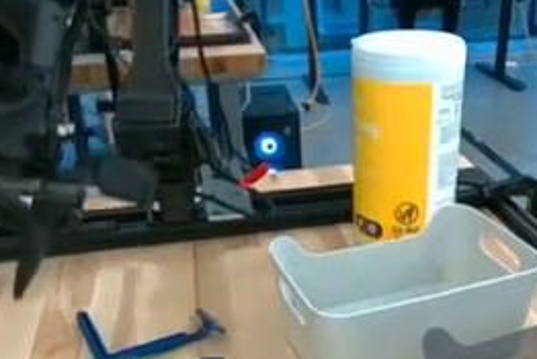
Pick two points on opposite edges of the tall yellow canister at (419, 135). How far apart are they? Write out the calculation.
Physical size: about 9.8 cm
Edge pixels: (355, 135), (458, 135)
Size in the image = 458 - 355 = 103 px
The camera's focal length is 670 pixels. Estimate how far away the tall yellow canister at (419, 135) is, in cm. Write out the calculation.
Distance from the camera = focal length * physical size / size in the image = 670 * 9.8 / 103 = 63.7 cm
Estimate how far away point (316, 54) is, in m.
4.669
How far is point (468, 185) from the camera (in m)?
0.784
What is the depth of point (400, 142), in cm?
62.6
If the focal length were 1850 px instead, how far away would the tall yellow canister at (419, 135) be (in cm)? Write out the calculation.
Distance from the camera = focal length * physical size / size in the image = 1850 * 9.8 / 103 = 176.0 cm
